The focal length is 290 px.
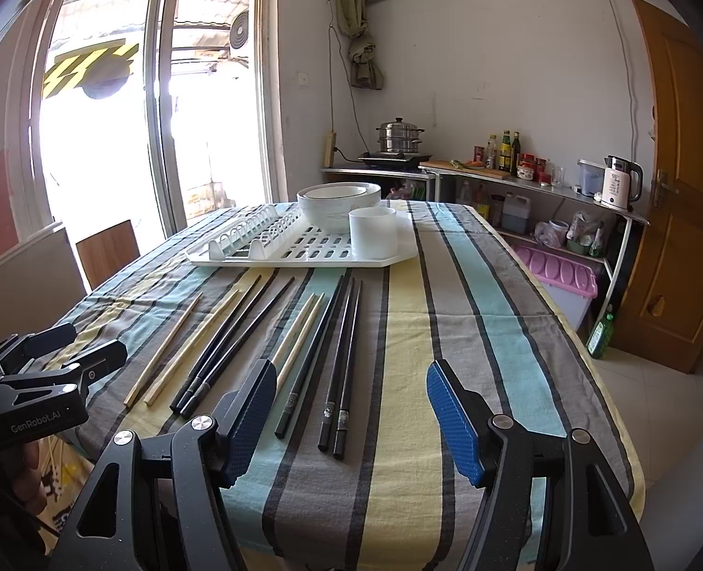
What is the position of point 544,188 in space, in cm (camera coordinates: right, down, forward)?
(91.4, -46.8, 109.1)

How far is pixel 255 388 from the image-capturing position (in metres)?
0.093

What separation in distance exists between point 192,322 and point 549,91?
1920 mm

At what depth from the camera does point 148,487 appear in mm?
51

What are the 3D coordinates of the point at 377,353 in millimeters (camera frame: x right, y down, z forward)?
(24, 61, 254)

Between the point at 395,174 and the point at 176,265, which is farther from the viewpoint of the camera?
the point at 395,174

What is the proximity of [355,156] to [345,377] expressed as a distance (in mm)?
1939

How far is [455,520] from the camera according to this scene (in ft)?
0.382

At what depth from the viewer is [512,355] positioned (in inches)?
9.37

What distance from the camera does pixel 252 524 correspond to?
0.117 meters

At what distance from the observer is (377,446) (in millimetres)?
171

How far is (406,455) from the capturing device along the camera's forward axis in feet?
0.534

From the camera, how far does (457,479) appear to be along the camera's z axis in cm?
14.1

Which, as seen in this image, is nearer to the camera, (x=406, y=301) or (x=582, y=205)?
(x=406, y=301)

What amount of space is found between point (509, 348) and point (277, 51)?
5.708 ft

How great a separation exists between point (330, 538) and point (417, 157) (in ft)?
5.461

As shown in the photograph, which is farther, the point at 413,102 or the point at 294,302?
the point at 413,102
